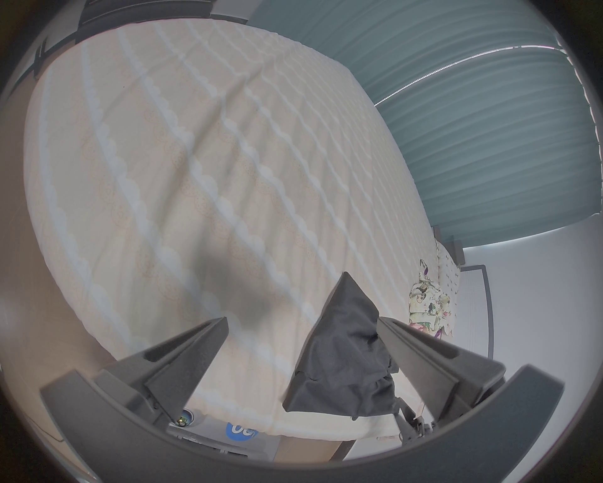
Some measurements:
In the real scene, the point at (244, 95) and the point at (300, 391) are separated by 43.3 centimetres, point to point.
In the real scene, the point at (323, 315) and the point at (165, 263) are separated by 19.9 centimetres, point to point.
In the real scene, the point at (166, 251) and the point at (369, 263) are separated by 34.2 centimetres, point to point.
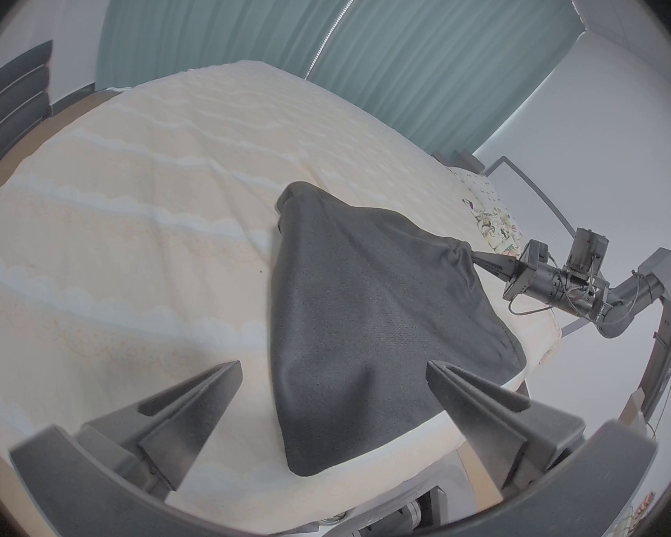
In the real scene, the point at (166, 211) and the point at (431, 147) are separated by 215.2 centimetres, point to point.
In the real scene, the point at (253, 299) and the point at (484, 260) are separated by 31.1 centimetres, point to point.
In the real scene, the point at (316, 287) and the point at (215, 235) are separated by 8.2 centimetres, point to point.
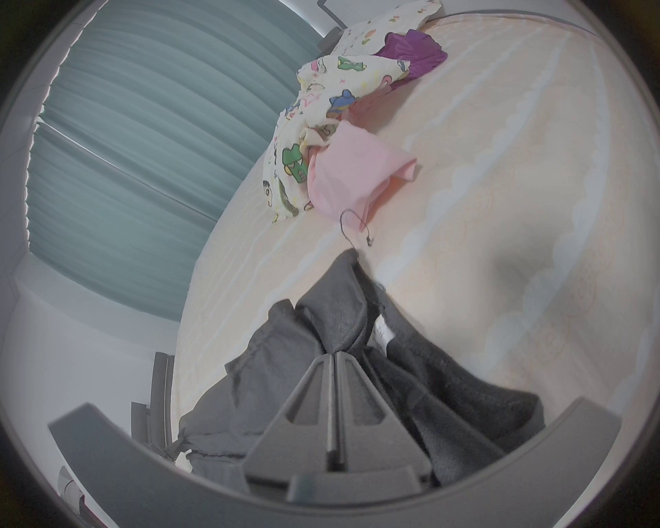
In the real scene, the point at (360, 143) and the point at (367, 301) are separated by 12.1 centimetres, point to point.
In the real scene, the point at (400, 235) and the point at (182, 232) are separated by 186.7 centimetres, point to point.
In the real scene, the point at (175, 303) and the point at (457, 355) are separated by 259.8 centimetres, point to point.
